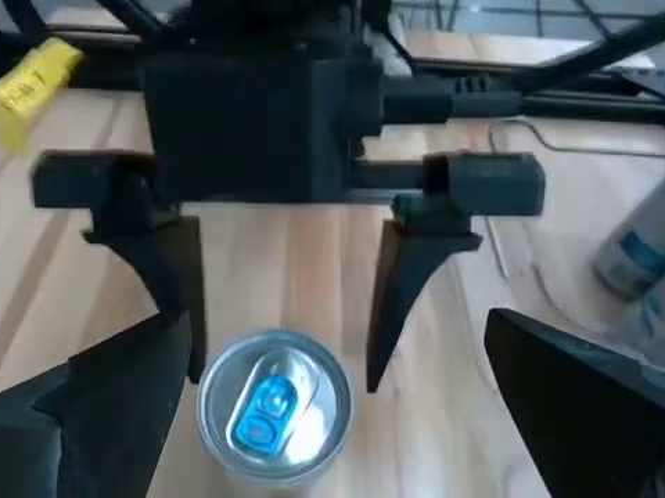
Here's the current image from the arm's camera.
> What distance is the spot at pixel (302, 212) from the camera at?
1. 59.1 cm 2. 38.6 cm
2. 38.6 cm
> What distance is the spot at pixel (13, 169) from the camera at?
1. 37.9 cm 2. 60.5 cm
1. 37.9 cm
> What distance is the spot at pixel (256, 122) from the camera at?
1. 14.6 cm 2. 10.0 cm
2. 10.0 cm
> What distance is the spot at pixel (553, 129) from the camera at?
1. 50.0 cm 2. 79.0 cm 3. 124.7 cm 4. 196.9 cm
1. 50.0 cm
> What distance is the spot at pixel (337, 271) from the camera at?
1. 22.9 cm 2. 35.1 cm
2. 35.1 cm
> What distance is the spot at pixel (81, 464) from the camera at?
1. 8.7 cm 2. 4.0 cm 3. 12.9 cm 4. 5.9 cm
4. 5.9 cm
